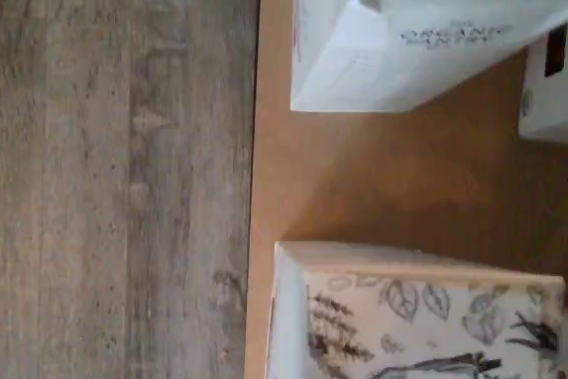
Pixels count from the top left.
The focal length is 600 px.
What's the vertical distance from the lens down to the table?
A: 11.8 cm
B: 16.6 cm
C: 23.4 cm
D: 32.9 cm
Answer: D: 32.9 cm
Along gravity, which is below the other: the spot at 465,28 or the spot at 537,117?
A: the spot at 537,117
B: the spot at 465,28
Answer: A: the spot at 537,117
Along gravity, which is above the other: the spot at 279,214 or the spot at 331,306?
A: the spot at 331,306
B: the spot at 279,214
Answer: A: the spot at 331,306
